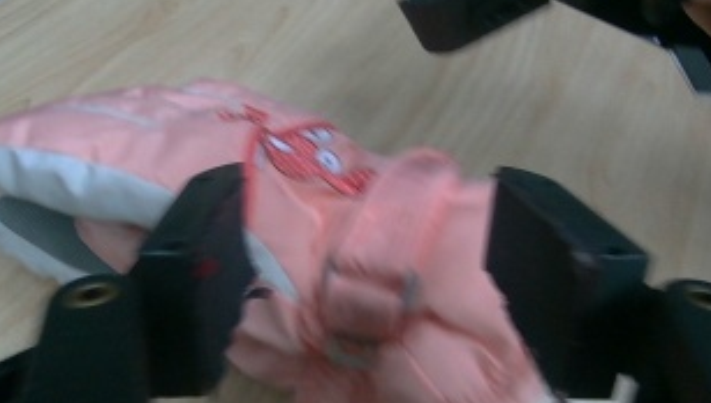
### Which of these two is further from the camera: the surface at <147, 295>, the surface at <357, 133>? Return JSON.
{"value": "surface at <357, 133>"}

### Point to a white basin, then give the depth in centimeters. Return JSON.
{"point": null, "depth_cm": null}

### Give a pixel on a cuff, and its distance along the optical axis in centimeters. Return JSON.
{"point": [376, 302], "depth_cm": 13}

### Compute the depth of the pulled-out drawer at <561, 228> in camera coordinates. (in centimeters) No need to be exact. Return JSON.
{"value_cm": null}

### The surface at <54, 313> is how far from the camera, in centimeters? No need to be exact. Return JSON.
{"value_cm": 6}

